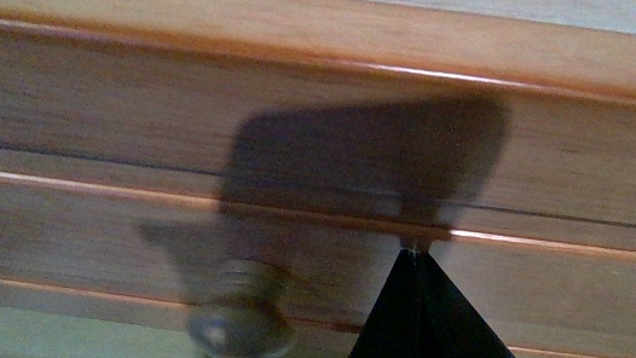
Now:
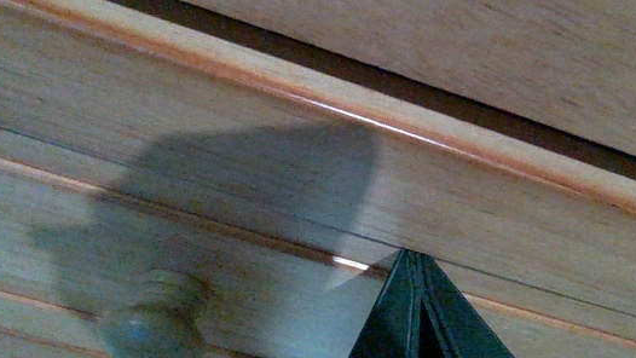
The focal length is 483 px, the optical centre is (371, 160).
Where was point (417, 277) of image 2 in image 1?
on the gripper
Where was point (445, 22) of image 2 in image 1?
out of view
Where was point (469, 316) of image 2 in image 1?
on the gripper
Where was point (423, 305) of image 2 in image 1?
on the gripper
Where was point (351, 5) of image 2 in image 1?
out of view
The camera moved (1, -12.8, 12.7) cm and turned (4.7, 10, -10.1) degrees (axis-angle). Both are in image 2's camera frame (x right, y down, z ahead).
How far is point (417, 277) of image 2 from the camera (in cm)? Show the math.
Match in image 1: it moves with the camera, so can't triangulate
Estimated depth: about 8.5 cm
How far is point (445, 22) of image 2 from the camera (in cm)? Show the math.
Match in image 1: out of view, so can't triangulate
Estimated depth: about 6.1 cm
